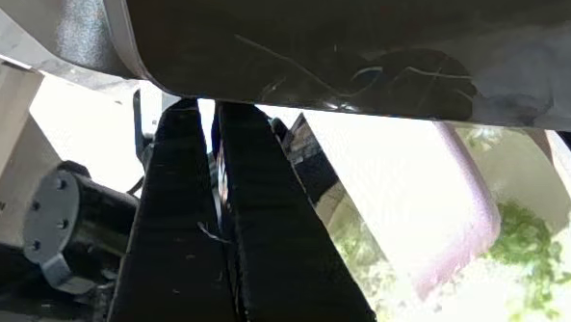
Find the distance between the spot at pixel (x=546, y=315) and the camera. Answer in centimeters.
about 39.8 centimeters
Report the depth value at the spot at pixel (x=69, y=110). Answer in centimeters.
about 112.4 centimeters
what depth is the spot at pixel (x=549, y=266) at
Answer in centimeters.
about 40.4 centimeters
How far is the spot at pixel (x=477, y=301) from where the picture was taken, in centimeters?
about 43.3 centimeters
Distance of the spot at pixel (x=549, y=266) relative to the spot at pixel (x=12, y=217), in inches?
about 45.5 inches
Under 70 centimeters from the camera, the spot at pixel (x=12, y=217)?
no
